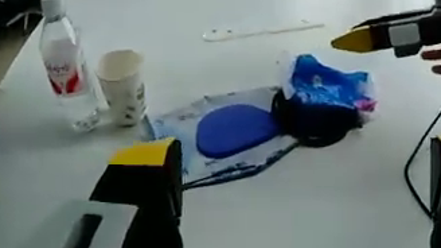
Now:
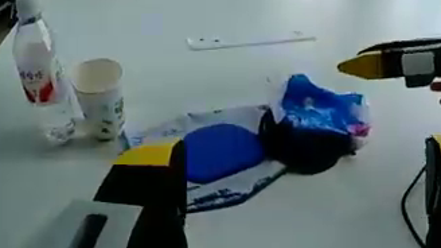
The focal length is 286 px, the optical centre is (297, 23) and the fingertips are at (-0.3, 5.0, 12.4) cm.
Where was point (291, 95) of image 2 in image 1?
[300, 74]
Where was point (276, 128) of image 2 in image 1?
[286, 104]
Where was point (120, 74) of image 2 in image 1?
[141, 61]
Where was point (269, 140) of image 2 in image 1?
[281, 117]
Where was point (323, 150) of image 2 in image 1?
[331, 124]
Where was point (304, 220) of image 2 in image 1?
[314, 188]
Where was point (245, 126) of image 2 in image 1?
[258, 105]
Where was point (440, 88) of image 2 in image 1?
[430, 56]
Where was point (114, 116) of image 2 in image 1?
[137, 102]
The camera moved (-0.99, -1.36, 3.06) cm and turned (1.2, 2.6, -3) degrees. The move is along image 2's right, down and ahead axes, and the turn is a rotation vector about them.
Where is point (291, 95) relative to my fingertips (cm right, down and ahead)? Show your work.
Same point in image 1: (300, 74)
Lens distortion: too large to triangulate
Estimated depth ≈ 34.4 cm
Right of the camera ≈ -0.7 cm
Down from the camera ≈ 8.9 cm
Offset = (right, down, depth) − fingertips = (-0.7, 8.9, 34.4) − (-0.3, 5.0, 12.4) = (-0.4, 3.9, 22.0) cm
If I closed now, would that point be between the fingertips? no
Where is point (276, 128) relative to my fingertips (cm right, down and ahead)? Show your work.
Same point in image 1: (286, 104)
Lens distortion: too large to triangulate
Estimated depth ≈ 31.6 cm
Right of the camera ≈ -2.5 cm
Down from the camera ≈ 12.3 cm
Offset = (right, down, depth) − fingertips = (-2.5, 12.3, 31.6) − (-0.3, 5.0, 12.4) = (-2.2, 7.3, 19.2) cm
If I closed now, would that point be between the fingertips? no
